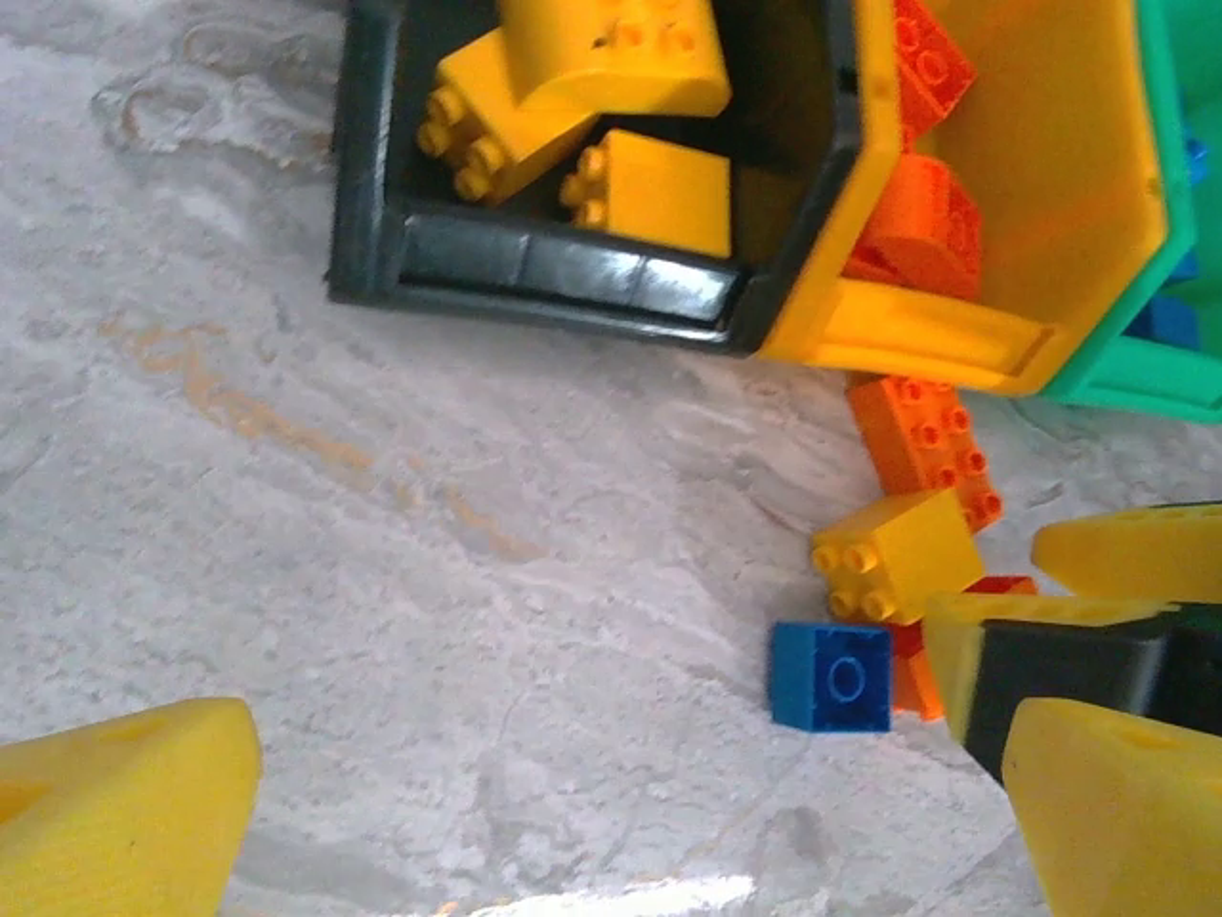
Tell me if the blue brick seen at (829, 686) is wider than 0.07m.
Options: Yes | No
Answer: No
What's the distance from my viewpoint to the green container seen at (1131, 373)?
Options: 0.280m | 0.148m | 0.530m
Answer: 0.280m
